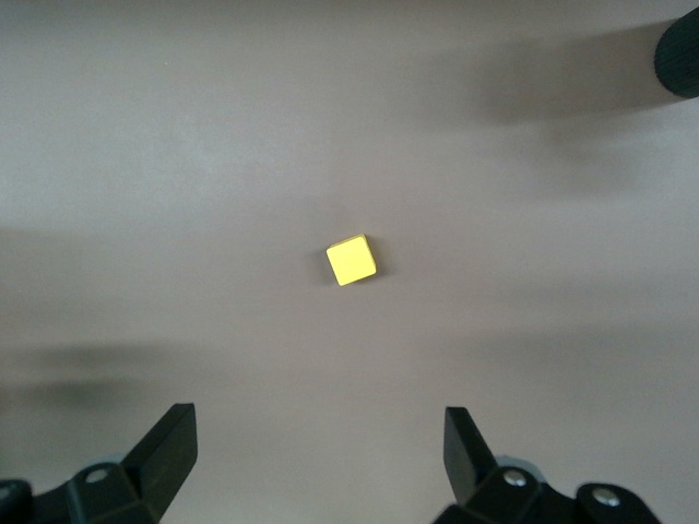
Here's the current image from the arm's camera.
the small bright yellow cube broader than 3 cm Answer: yes
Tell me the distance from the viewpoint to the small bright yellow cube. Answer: about 52.6 cm
